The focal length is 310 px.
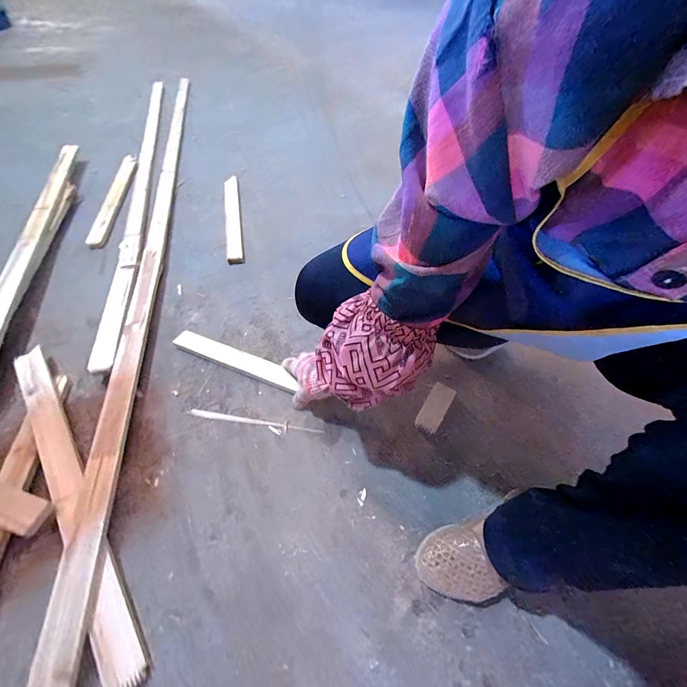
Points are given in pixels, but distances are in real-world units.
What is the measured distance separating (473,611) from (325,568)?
0.648 ft

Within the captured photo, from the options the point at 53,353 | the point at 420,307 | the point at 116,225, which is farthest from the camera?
the point at 116,225

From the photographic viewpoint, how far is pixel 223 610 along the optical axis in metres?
0.382

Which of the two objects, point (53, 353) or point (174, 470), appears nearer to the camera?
point (174, 470)

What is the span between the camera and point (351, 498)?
0.472 metres

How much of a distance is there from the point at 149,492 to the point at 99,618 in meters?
0.143

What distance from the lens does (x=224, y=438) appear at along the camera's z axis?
1.699 ft

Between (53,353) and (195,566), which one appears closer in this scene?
(195,566)

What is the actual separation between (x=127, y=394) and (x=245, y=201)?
68.6 cm

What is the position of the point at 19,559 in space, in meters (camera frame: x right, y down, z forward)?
(-0.430, 0.286, 0.406)

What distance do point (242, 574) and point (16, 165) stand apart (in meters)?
1.505

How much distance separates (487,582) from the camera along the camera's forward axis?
0.384 m

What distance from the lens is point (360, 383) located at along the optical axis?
14.41 inches

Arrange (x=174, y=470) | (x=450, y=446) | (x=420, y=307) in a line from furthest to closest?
1. (x=450, y=446)
2. (x=174, y=470)
3. (x=420, y=307)

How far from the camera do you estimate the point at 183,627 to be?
372 millimetres

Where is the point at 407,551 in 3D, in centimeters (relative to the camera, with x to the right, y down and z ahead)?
(9.0, 29.4, 43.2)

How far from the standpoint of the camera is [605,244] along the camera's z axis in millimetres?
186

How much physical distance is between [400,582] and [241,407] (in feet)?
1.187

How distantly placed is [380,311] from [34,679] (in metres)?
0.525

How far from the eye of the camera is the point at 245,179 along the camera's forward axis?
105.2 centimetres

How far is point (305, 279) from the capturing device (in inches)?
18.15

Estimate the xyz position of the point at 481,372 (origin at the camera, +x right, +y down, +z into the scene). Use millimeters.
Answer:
(282, 59, 626)

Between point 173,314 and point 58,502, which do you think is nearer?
point 58,502
